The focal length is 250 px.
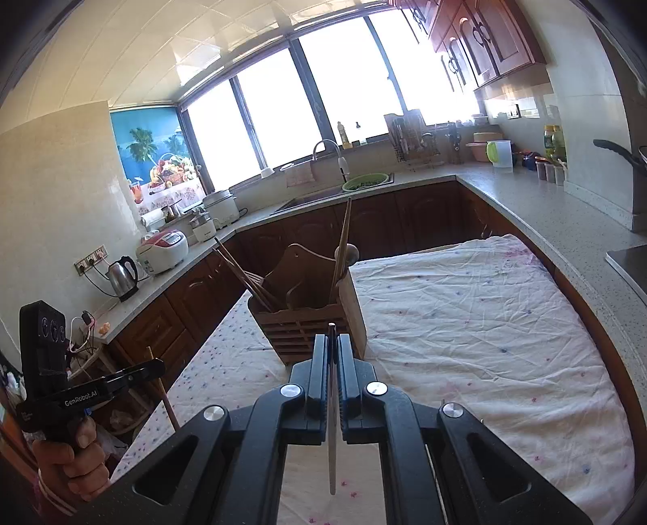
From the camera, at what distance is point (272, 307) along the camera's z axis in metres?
0.388

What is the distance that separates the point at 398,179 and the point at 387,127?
17.26 inches

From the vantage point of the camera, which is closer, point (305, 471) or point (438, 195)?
point (305, 471)

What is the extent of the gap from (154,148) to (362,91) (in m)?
1.876

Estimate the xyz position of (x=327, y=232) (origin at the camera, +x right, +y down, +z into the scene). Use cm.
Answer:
(-0.7, -26.6, 148.1)

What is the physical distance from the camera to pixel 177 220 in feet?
5.560

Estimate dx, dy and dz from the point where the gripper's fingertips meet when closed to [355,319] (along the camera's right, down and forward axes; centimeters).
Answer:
(3.7, 2.6, 23.0)

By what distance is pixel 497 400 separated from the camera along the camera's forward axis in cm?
22.5

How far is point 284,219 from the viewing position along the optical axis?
58.92 inches

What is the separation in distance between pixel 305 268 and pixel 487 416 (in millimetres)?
326

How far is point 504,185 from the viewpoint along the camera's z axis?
0.747 m

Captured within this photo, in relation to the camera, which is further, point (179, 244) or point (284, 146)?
point (284, 146)

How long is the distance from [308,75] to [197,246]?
1661 mm

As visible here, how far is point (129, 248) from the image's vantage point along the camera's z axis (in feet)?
4.287

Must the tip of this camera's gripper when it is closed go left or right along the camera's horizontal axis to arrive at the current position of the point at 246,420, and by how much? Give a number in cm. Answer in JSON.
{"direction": "left", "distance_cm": 2.8}

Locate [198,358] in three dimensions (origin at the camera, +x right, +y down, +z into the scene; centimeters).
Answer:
(-30.4, 19.0, 50.1)

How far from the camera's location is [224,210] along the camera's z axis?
1.864 m

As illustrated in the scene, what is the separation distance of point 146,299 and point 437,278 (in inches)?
46.19

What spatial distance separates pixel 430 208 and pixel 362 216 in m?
0.391

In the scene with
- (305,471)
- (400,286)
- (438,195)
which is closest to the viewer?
(305,471)

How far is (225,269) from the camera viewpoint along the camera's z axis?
4.943 feet

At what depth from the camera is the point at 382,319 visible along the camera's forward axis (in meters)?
0.441

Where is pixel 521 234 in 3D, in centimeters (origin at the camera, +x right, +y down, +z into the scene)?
(50.0, -11.2, 49.8)

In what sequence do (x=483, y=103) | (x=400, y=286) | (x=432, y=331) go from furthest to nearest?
(x=483, y=103), (x=400, y=286), (x=432, y=331)

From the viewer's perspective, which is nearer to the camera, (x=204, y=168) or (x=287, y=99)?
(x=287, y=99)

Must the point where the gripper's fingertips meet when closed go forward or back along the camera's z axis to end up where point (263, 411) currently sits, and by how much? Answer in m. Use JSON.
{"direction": "back", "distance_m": 0.061}

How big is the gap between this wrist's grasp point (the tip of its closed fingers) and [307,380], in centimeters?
4.1
